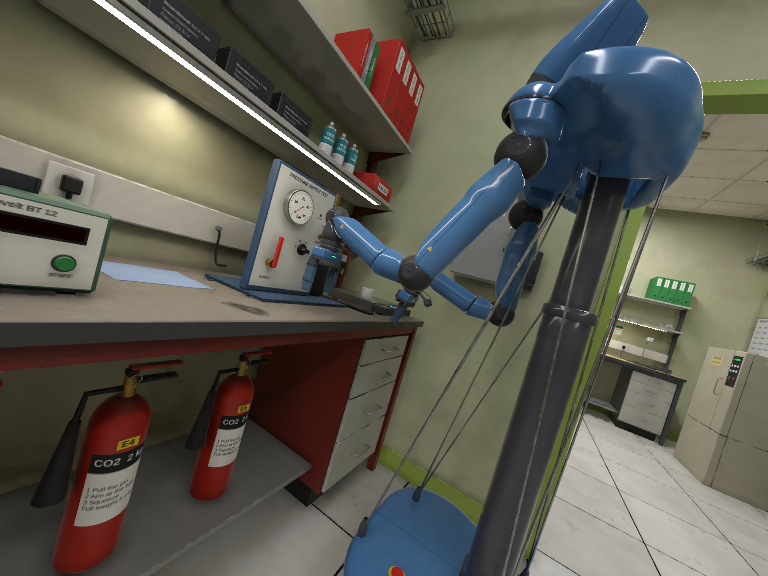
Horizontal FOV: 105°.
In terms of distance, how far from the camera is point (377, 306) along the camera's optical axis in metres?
1.298

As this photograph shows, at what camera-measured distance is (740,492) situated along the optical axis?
8.645 feet

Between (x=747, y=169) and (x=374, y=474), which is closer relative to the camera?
(x=374, y=474)

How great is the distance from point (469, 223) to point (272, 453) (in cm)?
120.3

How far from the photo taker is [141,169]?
35.04 inches

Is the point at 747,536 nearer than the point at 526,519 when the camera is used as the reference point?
No

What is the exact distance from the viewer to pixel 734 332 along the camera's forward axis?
12.461 feet

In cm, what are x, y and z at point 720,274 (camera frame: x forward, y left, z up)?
(391.1, -448.4, 18.0)

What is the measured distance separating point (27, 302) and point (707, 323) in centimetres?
597.4

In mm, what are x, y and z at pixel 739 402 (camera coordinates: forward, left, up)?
(2693, -3262, -1051)

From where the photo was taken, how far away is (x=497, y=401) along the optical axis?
1.440 meters

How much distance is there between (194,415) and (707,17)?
2736 millimetres

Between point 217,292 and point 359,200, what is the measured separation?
1.024 metres

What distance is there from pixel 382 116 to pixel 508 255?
0.873 metres

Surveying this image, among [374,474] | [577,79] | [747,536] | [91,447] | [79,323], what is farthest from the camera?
[747,536]

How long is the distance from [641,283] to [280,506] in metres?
5.270

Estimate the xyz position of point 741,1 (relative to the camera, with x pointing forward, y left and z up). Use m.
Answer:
(1.181, -1.438, 1.153)

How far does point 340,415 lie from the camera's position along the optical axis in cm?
118.9

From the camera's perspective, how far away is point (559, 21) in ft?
4.875

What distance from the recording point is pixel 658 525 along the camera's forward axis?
73.56 inches

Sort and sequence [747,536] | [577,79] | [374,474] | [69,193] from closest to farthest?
[577,79] → [69,193] → [374,474] → [747,536]

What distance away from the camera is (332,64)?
3.617 ft

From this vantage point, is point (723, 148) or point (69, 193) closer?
point (69, 193)
